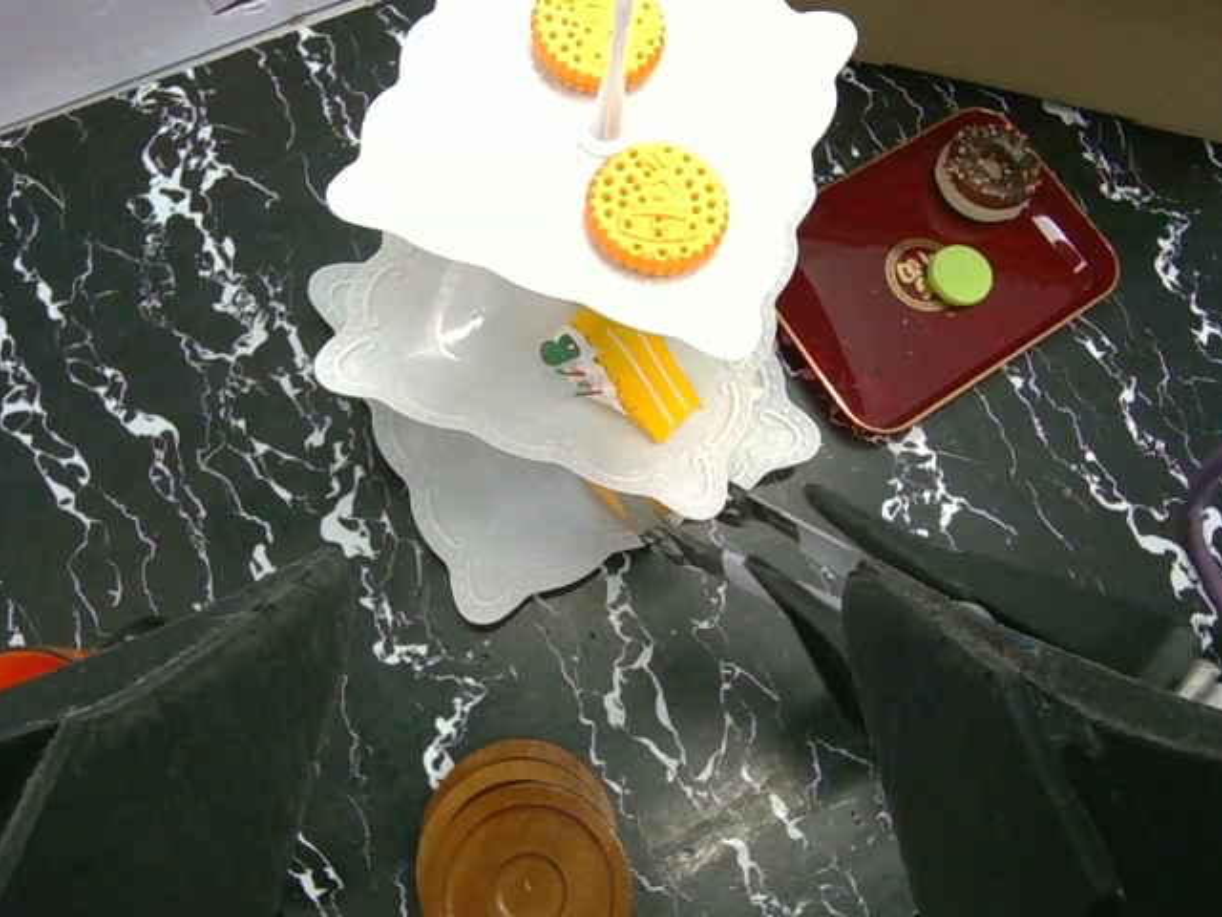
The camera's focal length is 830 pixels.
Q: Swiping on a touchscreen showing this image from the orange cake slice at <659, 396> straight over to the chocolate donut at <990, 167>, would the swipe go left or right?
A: right
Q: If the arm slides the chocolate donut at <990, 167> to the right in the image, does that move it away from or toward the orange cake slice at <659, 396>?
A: away from
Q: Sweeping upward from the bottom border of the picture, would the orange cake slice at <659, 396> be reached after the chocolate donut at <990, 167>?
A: no
